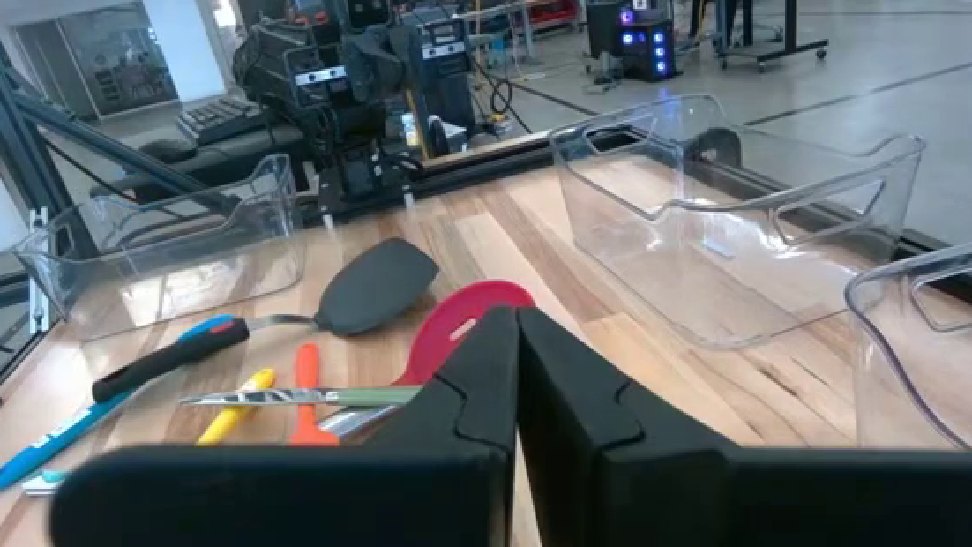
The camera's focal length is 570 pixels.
Which of the gripper's sides, right or left, faces away from the black-handled turner at pixel [383, 279] from the wrist camera's view? Answer: right
In the camera's view, would moving the gripper a little to the right bring it sideways nearer to the handle at pixel [226, 334]? Answer: no
Numbering them 1 and 2 from the left in this photo, which gets number 1, the black-handled turner at pixel [383, 279] or the handle at pixel [226, 334]? Answer: the handle
